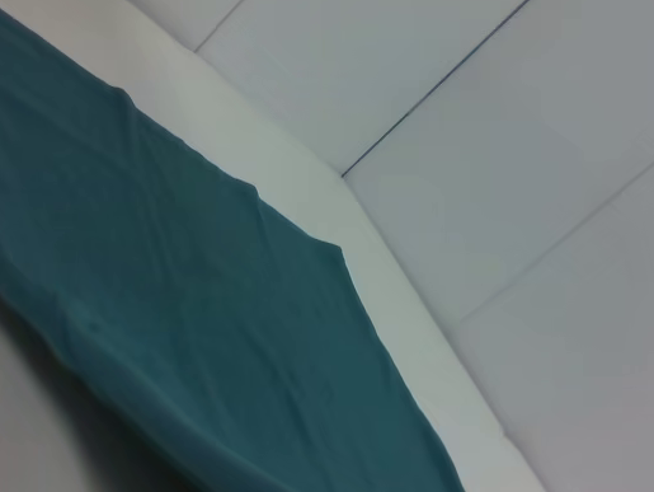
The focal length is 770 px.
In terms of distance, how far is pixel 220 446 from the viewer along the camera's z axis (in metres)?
0.407

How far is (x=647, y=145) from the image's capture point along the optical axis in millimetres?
1117

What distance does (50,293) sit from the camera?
1.320ft

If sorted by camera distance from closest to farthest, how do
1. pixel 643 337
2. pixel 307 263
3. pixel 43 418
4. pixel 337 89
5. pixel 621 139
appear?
pixel 43 418 < pixel 307 263 < pixel 643 337 < pixel 621 139 < pixel 337 89

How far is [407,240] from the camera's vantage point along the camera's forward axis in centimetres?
129.0

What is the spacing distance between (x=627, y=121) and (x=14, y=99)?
2.937 feet

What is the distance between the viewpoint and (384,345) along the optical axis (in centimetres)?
87.0

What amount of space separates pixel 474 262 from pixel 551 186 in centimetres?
15.8

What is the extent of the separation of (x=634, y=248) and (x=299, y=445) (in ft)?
2.345

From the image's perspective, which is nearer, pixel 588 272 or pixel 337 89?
pixel 588 272

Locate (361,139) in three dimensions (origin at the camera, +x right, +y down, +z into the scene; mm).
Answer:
(61, -191, 1392)

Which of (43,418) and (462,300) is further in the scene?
(462,300)

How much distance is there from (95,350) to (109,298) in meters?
0.055

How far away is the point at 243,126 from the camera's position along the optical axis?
106.3cm

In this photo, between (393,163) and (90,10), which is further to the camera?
(393,163)

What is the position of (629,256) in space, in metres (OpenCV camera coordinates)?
(0.403, 0.014, 1.066)

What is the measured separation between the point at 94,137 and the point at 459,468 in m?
0.467

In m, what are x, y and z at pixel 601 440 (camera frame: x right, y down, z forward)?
(0.341, 0.243, 0.986)

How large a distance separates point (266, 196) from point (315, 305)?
19.7cm

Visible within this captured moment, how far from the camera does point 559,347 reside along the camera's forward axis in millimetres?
1066

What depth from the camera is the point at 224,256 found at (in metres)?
0.648

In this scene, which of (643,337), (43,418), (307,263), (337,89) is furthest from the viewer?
(337,89)

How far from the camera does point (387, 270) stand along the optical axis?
117.6cm
